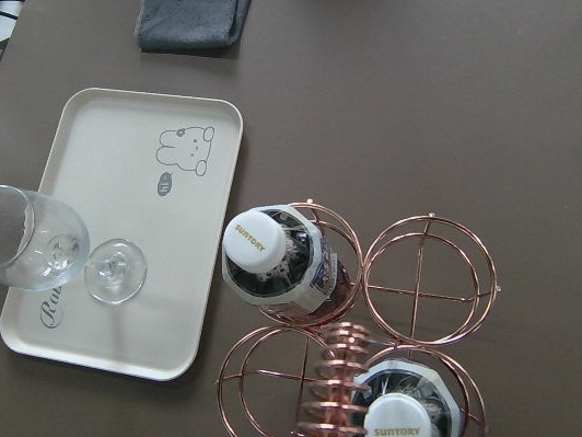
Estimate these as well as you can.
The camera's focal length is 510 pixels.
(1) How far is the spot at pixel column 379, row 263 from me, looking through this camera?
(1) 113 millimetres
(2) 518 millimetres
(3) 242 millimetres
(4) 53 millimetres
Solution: 2
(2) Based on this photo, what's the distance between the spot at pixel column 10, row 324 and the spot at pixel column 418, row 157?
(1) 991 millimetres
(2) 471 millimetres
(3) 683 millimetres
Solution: 2
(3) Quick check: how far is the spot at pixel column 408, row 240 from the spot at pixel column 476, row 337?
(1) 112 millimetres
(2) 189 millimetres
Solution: 1
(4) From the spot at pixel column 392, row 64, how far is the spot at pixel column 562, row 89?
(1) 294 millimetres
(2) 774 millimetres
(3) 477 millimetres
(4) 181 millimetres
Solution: 4
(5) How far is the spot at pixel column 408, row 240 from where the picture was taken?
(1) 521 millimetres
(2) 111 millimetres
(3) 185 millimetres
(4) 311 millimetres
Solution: 1
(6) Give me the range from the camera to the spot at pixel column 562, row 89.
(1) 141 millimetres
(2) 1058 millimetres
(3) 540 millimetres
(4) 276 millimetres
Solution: 3
